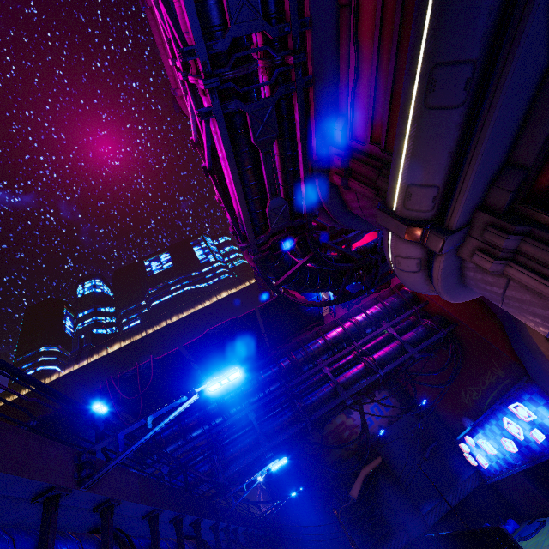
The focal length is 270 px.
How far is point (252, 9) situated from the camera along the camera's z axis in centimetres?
550

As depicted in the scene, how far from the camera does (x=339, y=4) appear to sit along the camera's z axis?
638cm

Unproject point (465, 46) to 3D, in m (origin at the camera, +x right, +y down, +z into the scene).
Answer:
(2.62, -3.13, 3.77)

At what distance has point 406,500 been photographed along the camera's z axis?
67.5ft

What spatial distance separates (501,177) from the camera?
191 inches

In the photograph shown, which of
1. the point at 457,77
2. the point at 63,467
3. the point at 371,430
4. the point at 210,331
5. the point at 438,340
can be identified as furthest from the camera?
the point at 371,430

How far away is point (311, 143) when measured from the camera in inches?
340

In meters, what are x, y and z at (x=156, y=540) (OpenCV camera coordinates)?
(-2.76, 6.22, 6.41)

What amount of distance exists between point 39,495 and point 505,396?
2020cm

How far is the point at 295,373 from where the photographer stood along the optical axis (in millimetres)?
17109

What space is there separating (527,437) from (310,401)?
12236mm

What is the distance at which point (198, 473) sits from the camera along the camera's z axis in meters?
11.6

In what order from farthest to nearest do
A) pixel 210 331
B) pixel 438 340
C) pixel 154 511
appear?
pixel 438 340
pixel 210 331
pixel 154 511

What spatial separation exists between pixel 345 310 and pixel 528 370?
965cm

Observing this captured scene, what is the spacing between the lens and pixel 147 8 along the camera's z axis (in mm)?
18391

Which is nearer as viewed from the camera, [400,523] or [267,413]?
[267,413]

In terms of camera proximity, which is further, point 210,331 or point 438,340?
point 438,340

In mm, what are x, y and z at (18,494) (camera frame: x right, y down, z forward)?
(-3757, 3228, 4027)

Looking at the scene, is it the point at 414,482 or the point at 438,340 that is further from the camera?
the point at 414,482

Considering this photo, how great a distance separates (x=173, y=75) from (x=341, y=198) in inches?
766

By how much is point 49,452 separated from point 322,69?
32.4 feet

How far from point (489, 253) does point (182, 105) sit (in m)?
24.8

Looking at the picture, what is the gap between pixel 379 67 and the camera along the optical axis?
6328mm
